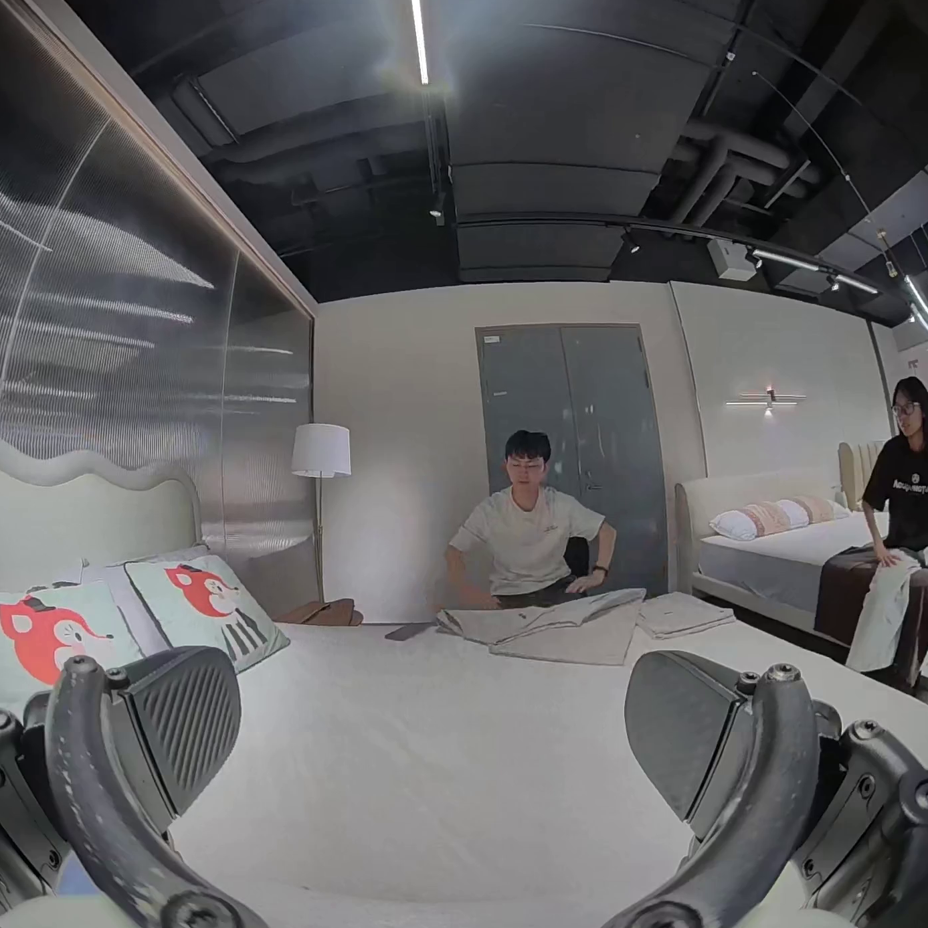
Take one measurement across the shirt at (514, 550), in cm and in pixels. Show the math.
Physical span ≈ 50.6 cm
Endpoints: (490, 584), (558, 492)
Apparent span = √((558 - 490)² + (584 - 492)²) = 114 px
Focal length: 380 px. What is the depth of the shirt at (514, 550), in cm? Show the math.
Distance = focal length · physical span / apparent span = 380 · 50.6 / 114 = 168.7 cm
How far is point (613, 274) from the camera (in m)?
2.921
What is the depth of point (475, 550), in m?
1.688
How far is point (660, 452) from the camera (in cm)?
278.4
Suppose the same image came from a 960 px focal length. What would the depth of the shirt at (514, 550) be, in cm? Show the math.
Distance = focal length · physical span / apparent span = 960 · 50.6 / 114 = 426.1 cm
